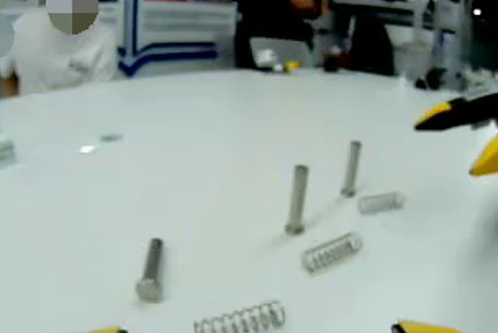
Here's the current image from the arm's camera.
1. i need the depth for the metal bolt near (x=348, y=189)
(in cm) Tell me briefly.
Around 35.7 cm.
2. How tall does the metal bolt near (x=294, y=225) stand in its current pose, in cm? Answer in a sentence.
I'd say 5.4 cm.
